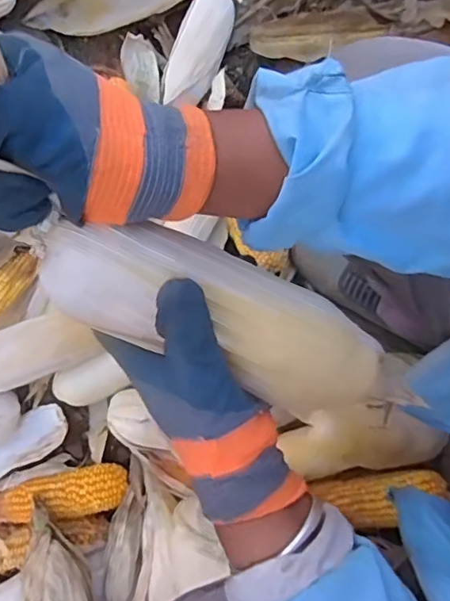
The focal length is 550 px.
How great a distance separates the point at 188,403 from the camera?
0.958 feet

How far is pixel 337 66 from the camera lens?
265 mm

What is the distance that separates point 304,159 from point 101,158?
9.2 cm

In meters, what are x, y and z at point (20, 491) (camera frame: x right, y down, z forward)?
(-0.250, 0.224, 0.652)

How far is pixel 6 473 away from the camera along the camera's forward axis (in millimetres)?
638

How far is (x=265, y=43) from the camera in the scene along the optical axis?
2.453ft

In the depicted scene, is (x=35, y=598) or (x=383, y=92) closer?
(x=383, y=92)

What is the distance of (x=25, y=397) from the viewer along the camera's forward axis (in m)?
0.66

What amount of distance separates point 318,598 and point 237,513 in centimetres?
5.4

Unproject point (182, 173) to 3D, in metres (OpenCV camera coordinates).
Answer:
(-0.021, -0.059, 0.242)

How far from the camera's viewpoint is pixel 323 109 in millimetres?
256

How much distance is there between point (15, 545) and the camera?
637 mm

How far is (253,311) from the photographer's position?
297 millimetres

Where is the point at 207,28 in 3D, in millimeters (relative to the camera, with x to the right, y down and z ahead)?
(-28, -388, 737)

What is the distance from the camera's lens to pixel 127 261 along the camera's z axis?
0.28 m

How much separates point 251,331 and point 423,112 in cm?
13.7

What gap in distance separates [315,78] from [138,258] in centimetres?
12.2

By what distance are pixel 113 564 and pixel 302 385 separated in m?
0.44

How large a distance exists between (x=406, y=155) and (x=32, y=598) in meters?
0.58
